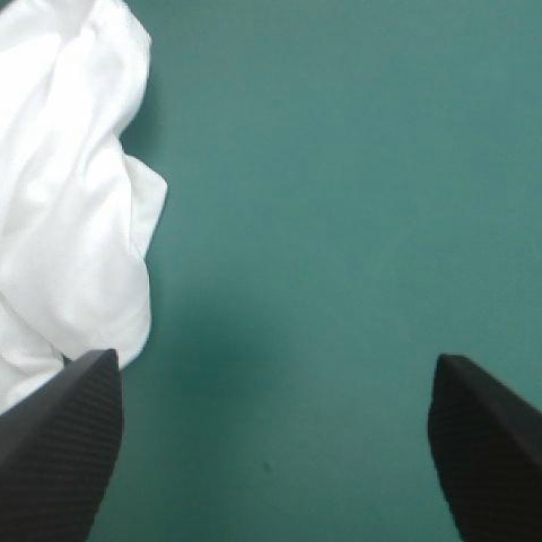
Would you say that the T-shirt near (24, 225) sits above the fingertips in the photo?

Yes.

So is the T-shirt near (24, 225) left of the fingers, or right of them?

For the T-shirt near (24, 225), it's left.

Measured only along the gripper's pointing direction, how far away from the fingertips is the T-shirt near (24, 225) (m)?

0.156m from the fingertips.

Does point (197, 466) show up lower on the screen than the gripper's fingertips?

Yes.

